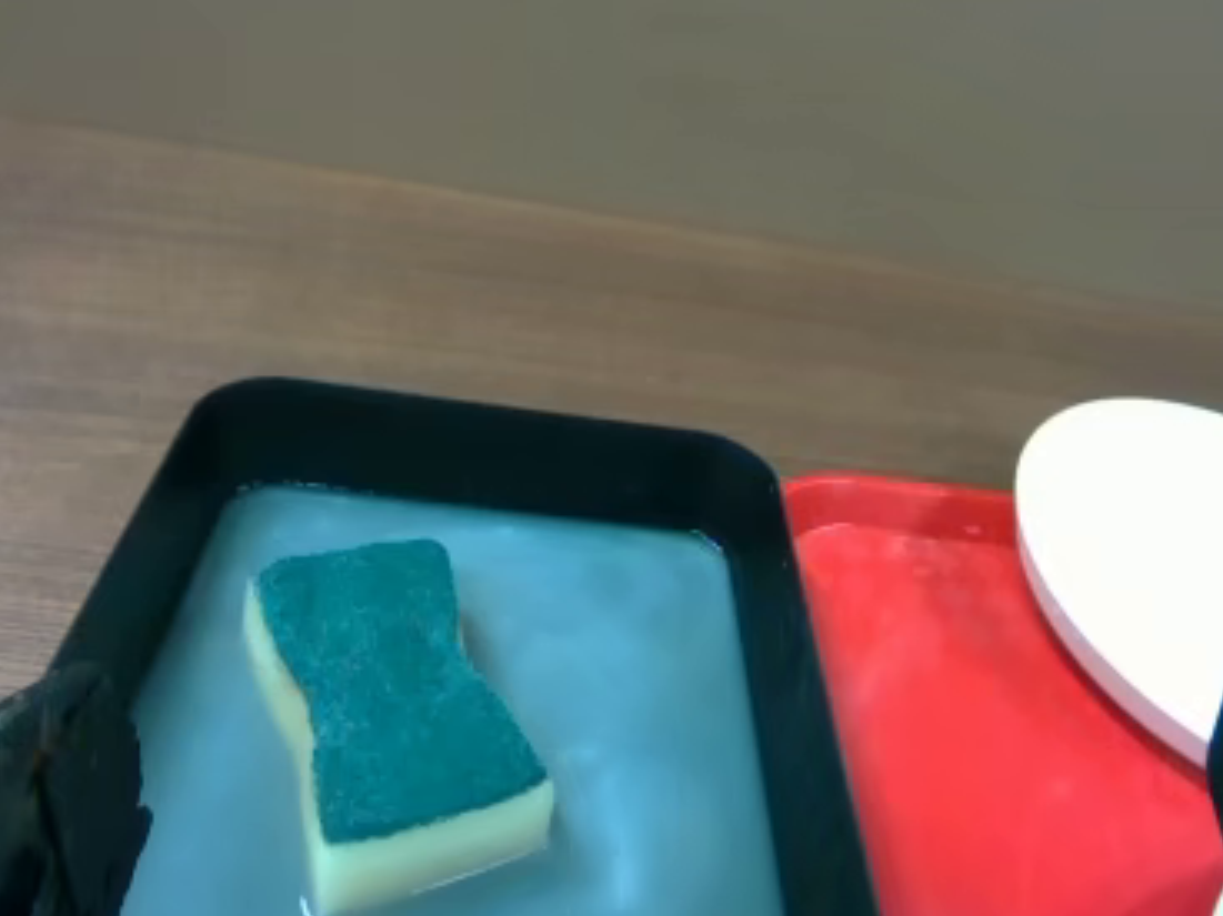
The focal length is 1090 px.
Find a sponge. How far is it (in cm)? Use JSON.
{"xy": [424, 797], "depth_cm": 24.3}
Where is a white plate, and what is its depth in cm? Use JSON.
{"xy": [1218, 551], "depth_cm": 42.7}
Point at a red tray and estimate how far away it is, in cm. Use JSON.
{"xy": [1041, 831], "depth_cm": 30.5}
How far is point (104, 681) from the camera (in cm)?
9.3
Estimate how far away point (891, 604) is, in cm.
37.5
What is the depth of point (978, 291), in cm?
63.1
